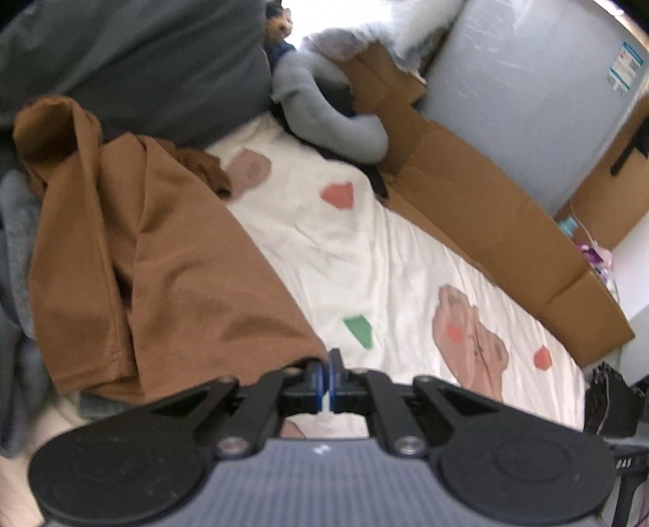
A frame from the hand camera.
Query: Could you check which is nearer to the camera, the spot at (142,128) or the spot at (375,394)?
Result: spot at (375,394)
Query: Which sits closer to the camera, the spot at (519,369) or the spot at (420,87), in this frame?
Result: spot at (519,369)
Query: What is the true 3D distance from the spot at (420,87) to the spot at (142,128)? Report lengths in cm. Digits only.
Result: 55.7
